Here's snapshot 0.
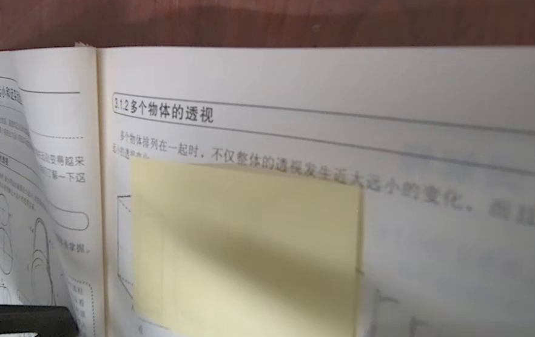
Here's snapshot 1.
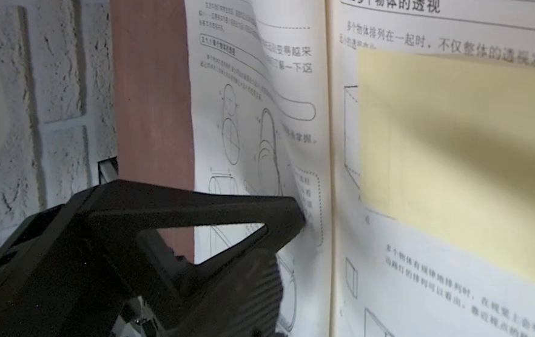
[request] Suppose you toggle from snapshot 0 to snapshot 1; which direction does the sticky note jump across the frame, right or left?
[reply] right
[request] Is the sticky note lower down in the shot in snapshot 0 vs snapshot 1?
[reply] yes
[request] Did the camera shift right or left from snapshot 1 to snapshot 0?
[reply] right
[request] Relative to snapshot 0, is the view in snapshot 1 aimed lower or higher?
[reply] lower
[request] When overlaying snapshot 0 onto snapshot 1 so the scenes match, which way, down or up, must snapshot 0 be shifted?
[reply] up
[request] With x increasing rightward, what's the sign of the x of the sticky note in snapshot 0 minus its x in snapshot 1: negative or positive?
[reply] negative
